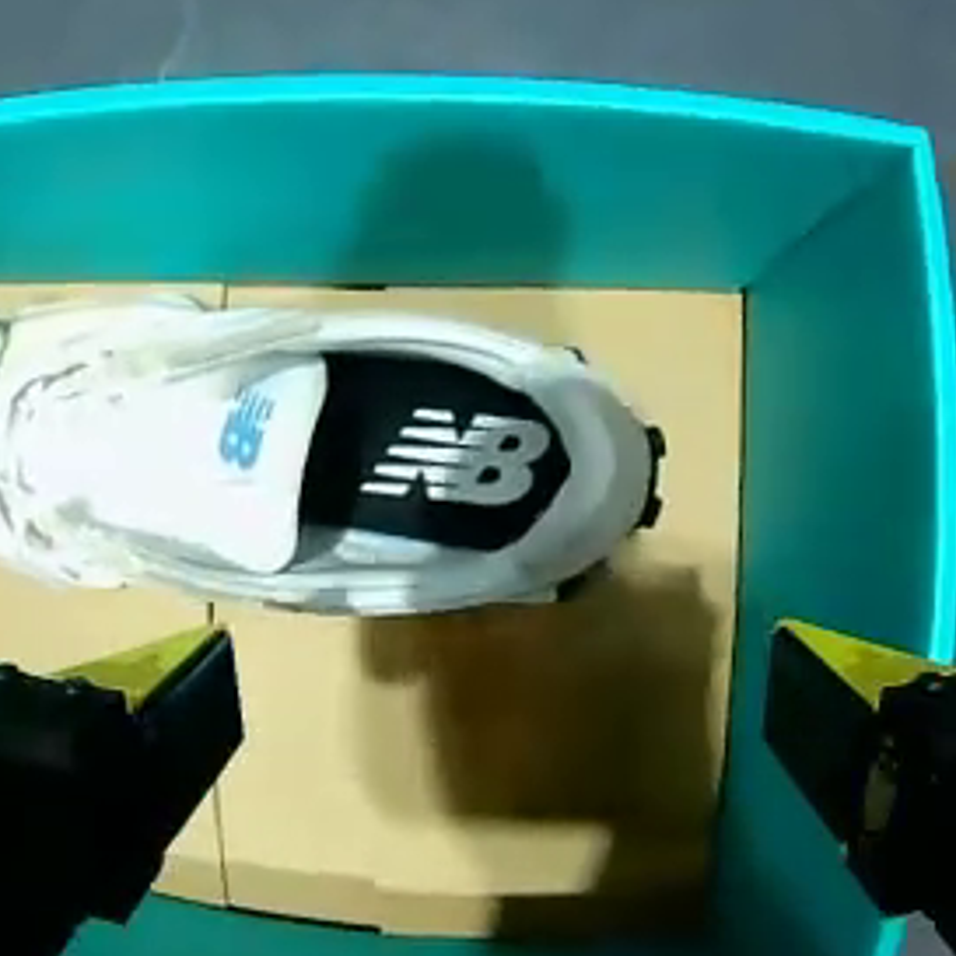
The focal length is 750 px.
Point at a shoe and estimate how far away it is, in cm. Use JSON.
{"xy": [33, 460], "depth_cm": 18.4}
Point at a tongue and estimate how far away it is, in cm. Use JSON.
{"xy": [194, 460], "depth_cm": 18.1}
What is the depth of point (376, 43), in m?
0.310
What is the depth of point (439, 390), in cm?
23.4
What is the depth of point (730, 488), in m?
0.282
